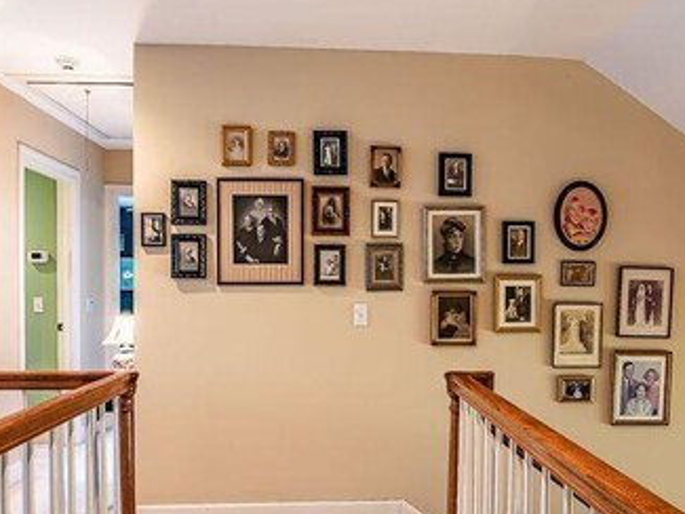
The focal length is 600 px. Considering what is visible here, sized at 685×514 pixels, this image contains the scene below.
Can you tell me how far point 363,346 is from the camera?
3048 millimetres

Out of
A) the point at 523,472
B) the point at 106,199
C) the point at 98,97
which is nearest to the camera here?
the point at 523,472

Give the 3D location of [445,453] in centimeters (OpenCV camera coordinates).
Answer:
(55, 104, 305)

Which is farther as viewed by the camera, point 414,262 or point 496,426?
point 414,262

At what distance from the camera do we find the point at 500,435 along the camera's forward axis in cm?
163

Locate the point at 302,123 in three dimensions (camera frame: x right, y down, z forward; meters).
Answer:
(-0.20, -0.67, 3.09)

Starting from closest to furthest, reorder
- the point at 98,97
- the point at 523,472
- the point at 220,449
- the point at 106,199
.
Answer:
the point at 523,472 < the point at 220,449 < the point at 98,97 < the point at 106,199

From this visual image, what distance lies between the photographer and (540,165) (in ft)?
10.2

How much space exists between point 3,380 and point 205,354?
106 centimetres

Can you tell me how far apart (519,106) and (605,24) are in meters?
0.55

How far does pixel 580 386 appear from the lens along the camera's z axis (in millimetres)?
3057

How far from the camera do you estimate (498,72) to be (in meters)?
3.13

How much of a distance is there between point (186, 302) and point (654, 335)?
8.04ft

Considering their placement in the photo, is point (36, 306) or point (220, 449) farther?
point (36, 306)

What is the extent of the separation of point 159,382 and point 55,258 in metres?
2.10

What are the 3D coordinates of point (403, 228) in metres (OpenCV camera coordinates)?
(0.32, -0.14, 3.09)

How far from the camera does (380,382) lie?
3039mm

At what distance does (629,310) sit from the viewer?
10.1 ft

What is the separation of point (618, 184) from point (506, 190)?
599mm

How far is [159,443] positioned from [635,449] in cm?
250

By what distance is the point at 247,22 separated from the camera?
2.82 m

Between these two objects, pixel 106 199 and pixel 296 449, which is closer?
pixel 296 449

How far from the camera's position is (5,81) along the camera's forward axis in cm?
374
